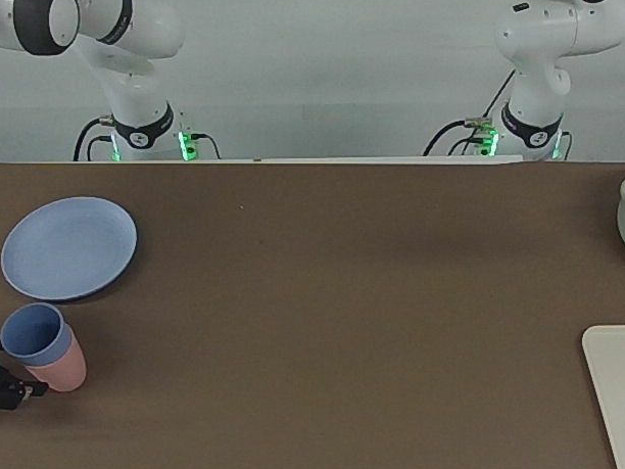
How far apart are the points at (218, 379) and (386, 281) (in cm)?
33.0
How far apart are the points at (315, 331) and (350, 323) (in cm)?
6.1
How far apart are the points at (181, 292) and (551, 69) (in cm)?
79.8
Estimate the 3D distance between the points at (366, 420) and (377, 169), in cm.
53.2
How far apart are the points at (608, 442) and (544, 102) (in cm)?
67.4
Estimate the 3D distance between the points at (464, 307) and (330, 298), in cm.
22.6
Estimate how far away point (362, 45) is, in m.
1.745
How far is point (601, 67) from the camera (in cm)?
184.1
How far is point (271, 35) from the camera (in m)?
1.696
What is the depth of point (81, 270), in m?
1.075
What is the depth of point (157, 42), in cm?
109.0
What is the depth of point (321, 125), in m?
1.955
